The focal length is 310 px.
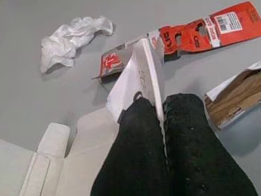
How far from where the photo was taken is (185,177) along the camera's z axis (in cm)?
6.4

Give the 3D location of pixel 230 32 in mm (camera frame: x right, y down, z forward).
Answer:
(87, -56, 262)

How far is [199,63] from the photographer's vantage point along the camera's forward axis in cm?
26.0

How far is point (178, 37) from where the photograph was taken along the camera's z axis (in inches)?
11.55

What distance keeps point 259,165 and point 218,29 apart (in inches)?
5.16

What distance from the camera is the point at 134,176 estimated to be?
0.208ft

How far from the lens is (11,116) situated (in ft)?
1.094

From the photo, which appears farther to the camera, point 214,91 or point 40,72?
point 40,72

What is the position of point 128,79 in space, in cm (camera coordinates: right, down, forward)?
(0.0, -0.7, 12.5)

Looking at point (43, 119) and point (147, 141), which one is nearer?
point (147, 141)

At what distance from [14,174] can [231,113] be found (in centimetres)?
13.6

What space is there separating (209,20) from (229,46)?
38mm

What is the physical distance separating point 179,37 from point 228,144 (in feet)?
0.421

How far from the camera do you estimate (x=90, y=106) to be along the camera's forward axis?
0.287 meters

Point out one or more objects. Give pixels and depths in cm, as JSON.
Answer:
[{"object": "flattened white carton", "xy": [2, 185], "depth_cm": 17.5}]

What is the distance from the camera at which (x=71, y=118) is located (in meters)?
0.287

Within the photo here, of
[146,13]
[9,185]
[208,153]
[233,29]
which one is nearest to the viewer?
[208,153]

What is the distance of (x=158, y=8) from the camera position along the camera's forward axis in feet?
1.131
